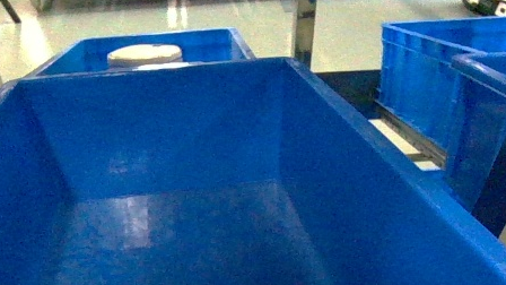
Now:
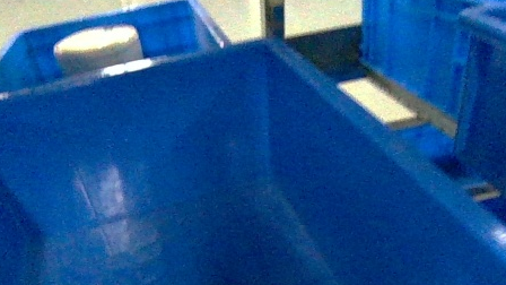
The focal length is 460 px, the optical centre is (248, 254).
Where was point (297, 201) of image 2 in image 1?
[295, 195]
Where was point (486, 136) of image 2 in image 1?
[467, 162]
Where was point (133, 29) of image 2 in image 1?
[178, 48]
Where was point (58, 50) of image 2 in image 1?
[111, 56]
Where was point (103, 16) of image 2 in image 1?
[153, 35]
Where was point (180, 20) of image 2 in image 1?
[220, 46]
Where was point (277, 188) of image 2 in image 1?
[281, 186]
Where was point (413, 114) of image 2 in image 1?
[418, 151]
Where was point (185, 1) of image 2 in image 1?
[227, 31]
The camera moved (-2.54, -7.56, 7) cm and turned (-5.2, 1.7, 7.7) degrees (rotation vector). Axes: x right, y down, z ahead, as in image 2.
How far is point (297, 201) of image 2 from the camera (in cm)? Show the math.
Same point in image 1: (295, 195)
Lens distortion: small
With the camera's turn undone = (295, 195) rotated by (5.2, -1.7, -7.7) degrees = (271, 147)
Parallax in y = 147 - 201 = -54 px
Pixels from centre = 147 - 254 = -107 px
Depth = (focal length * move down - pixels from centre * move ahead) / parallax = (460 * (-7.56) - (-107) * 7) / (-54) = (-3477.6 - (-749)) / (-54) = -2728.6 / (-54) = 50.5 cm
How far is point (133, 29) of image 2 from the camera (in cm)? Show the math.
Same point in image 1: (178, 48)
Lens distortion: small
With the camera's turn undone = (178, 48) rotated by (5.2, -1.7, -7.7) degrees = (129, 7)
Parallax in y = 7 - 29 = -22 px
Pixels from centre = 7 - 254 = -247 px
Depth = (focal length * move down - pixels from centre * move ahead) / parallax = (460 * (-7.56) - (-247) * 7) / (-22) = (-3477.6 - (-1729)) / (-22) = -1748.6 / (-22) = 79.5 cm
